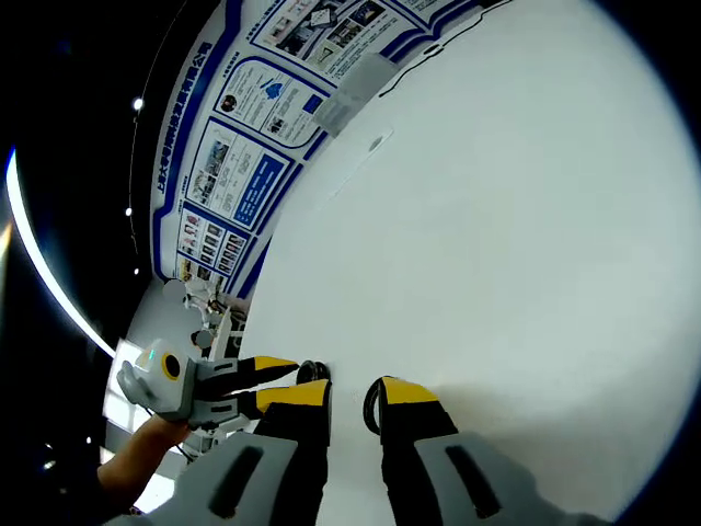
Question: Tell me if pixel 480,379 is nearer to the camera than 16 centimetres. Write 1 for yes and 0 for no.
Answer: 1

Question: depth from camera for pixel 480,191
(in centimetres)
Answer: approx. 15.7 centimetres

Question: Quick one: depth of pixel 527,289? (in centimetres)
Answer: approx. 10.2 centimetres

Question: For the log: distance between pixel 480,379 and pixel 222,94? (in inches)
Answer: approx. 98.0 inches

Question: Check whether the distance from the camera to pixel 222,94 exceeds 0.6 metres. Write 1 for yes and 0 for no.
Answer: 1

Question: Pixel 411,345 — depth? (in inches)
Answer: approx. 6.1 inches

